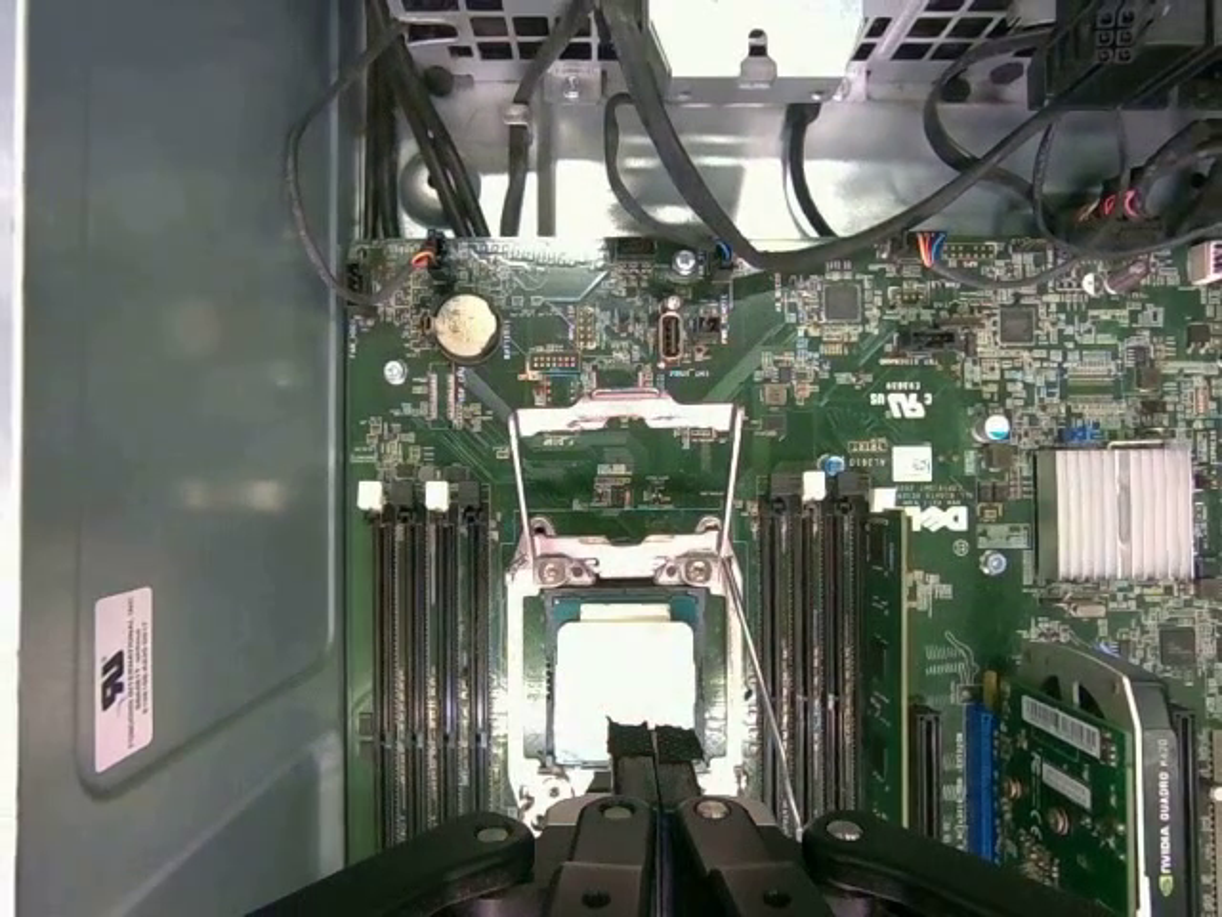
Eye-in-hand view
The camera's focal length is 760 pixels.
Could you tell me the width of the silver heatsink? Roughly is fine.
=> 51 millimetres.
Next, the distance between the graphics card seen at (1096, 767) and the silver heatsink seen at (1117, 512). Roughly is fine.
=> 91 millimetres.
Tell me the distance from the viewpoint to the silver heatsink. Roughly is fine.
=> 241 millimetres.
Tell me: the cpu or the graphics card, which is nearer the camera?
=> The graphics card.
